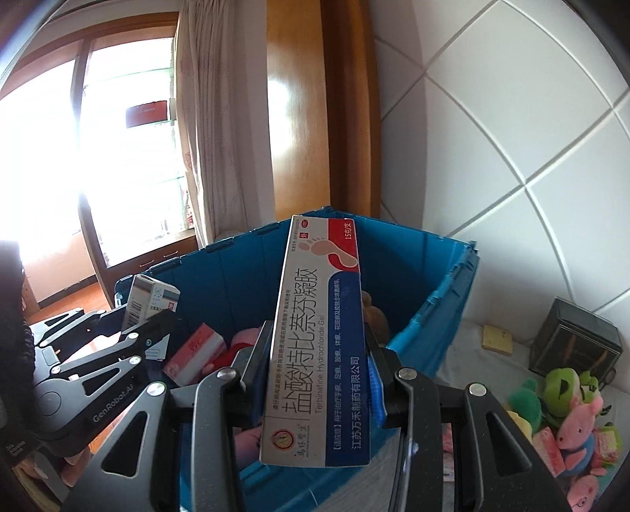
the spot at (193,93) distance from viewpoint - 35.7 inches.
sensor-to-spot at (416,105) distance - 21.5 inches.
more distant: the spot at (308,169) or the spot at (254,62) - The spot at (254,62).
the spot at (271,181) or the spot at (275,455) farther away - The spot at (271,181).
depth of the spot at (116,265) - 42.5 inches.
